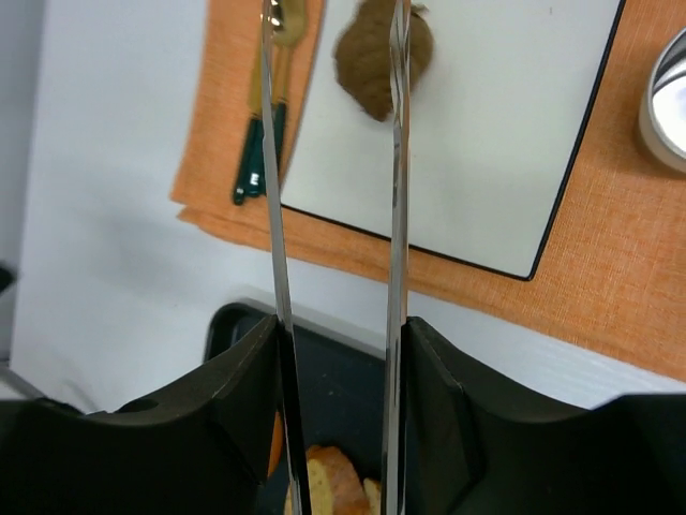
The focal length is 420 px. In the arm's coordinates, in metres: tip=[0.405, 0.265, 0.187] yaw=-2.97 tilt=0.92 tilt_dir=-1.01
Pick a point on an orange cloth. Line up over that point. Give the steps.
Orange cloth: pixel (606, 292)
Where the gripper would land: (454, 284)
Gap right in the picture ≈ 0.098 m
Gap up in the picture ≈ -0.003 m
Picture right, in the arm's axes = (cos(yaw), sin(yaw)) = (cos(-2.97), sin(-2.97)) = (-0.985, -0.171)
Picture up, in the arm's axes = (-sin(yaw), cos(yaw)) = (0.171, -0.985)
Move = gap right × picture right + gap up × picture up = 0.098 × (-0.985, -0.171) + (-0.003) × (0.171, -0.985) = (-0.097, -0.014) m
Goal = tip + move = (0.405, 0.265) + (-0.097, -0.014) = (0.308, 0.251) m
Length of the move = √((-0.097)² + (-0.014)²) = 0.098 m
Lined up before the move (within 0.02 m)? 0.098 ≥ 0.02, so no
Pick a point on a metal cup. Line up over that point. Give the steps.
Metal cup: pixel (662, 104)
Where the gripper would land: (454, 284)
Gap right in the picture ≈ 0.128 m
Gap up in the picture ≈ 0.115 m
Picture right, in the arm's axes = (cos(yaw), sin(yaw)) = (cos(-2.97), sin(-2.97)) = (-0.985, -0.171)
Picture up, in the arm's axes = (-sin(yaw), cos(yaw)) = (0.171, -0.985)
Move = gap right × picture right + gap up × picture up = 0.128 × (-0.985, -0.171) + 0.115 × (0.171, -0.985) = (-0.106, -0.135) m
Goal = tip + move = (0.405, 0.265) + (-0.106, -0.135) = (0.299, 0.130) m
Length of the move = √((-0.106)² + (-0.135)²) = 0.172 m
Lined up before the move (within 0.02 m)? 0.172 ≥ 0.02, so no
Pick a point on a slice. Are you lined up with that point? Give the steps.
Slice: pixel (337, 493)
Where the gripper would land: (454, 284)
Gap right in the picture ≈ -0.099 m
Gap up in the picture ≈ -0.182 m
Picture right, in the arm's axes = (cos(yaw), sin(yaw)) = (cos(-2.97), sin(-2.97)) = (-0.985, -0.171)
Picture up, in the arm's axes = (-sin(yaw), cos(yaw)) = (0.171, -0.985)
Move = gap right × picture right + gap up × picture up = -0.099 × (-0.985, -0.171) + (-0.182) × (0.171, -0.985) = (0.066, 0.196) m
Goal = tip + move = (0.405, 0.265) + (0.066, 0.196) = (0.471, 0.461) m
Length of the move = √(0.066² + 0.196²) = 0.207 m
Lined up (within 0.02 m)? 0.207 ≥ 0.02, so no
